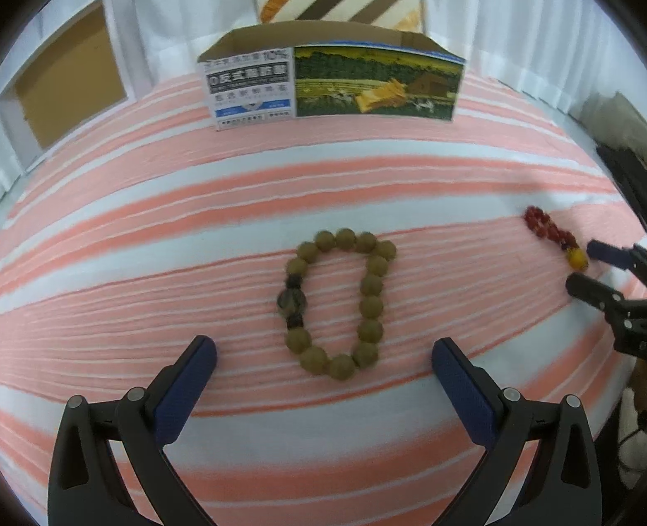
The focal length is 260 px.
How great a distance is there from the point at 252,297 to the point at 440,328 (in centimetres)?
9.5

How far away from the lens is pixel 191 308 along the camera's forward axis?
11.9cm

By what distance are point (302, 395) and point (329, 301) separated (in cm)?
4.7

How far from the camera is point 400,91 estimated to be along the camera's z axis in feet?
0.70

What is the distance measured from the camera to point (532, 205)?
17.3 centimetres

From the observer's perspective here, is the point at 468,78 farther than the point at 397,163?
Yes

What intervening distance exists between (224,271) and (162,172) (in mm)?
137

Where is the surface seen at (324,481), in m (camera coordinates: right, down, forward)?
(0.001, 0.090, 0.077)

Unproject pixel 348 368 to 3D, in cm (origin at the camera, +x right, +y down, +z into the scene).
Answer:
(1.1, 4.4, 10.1)

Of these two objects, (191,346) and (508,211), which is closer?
(191,346)

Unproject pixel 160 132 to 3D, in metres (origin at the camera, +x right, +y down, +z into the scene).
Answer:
(-0.200, -0.161, 0.237)

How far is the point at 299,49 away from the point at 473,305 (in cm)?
23.9

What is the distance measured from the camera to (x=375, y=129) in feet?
0.72

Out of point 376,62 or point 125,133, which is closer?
point 376,62

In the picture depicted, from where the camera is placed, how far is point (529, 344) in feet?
0.35

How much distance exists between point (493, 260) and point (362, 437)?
0.13 meters

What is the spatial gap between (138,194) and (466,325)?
0.26 meters

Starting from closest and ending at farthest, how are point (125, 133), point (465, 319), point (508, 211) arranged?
point (465, 319)
point (508, 211)
point (125, 133)

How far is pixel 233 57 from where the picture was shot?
161 millimetres

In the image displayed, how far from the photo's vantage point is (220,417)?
91 mm

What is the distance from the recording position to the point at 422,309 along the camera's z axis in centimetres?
12.1

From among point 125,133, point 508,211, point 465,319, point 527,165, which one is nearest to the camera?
point 465,319

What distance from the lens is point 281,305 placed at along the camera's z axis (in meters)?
0.12
